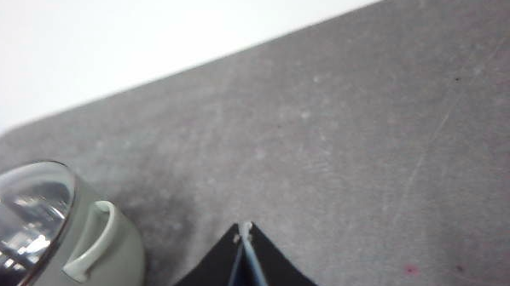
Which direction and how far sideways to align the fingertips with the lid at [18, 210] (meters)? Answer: left by 0.264
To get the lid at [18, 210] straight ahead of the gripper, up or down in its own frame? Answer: down
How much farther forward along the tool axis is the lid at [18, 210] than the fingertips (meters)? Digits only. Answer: 0.287
